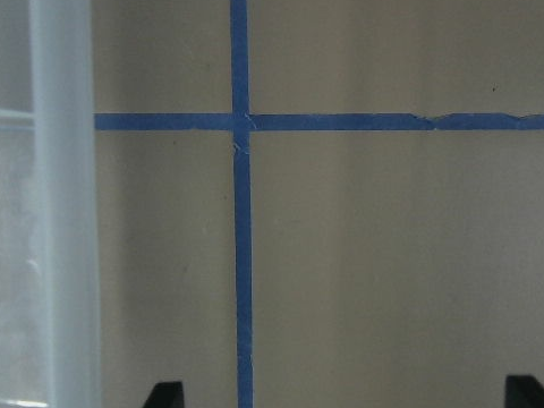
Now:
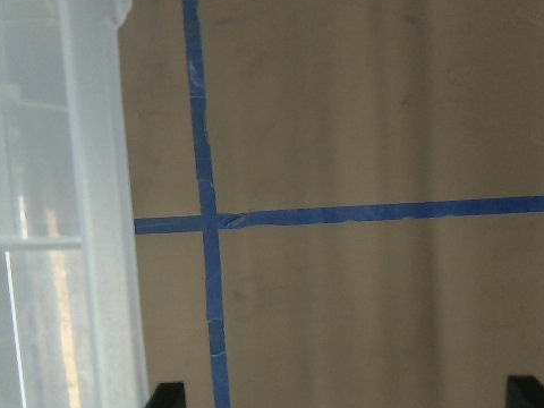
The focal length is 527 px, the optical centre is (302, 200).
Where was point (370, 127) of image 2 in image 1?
[11, 34]
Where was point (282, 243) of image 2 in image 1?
out of view
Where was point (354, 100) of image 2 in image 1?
out of view
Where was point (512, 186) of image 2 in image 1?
[156, 102]
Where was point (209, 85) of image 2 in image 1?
out of view
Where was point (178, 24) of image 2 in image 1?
out of view
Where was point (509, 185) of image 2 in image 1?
[152, 101]
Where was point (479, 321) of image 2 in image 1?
[128, 238]
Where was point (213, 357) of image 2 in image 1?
out of view
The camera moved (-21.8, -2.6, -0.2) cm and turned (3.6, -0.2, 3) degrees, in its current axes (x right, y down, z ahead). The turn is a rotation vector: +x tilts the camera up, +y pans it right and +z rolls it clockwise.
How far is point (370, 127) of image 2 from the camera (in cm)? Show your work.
Match in image 1: (11, 34)
Lens distortion: small
Corrected for the turn = (11, 34) rotated by (-3.6, 0.2, -3) degrees = (11, 85)
Disparity in x = 11 - 370 = -359 px
Pixels from centre = 11 - 302 = -291 px
Depth = (focal length * move right - pixels from centre * move ahead) / disparity = (527 * (-21.8) - (-291) * (-0.2)) / (-359) = (-11488.6 - 58.2) / (-359) = -11546.8 / (-359) = 32.2 cm
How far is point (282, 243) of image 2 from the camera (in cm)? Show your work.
Match in image 1: out of view, so can't triangulate
Depth by eye: about 32.9 cm
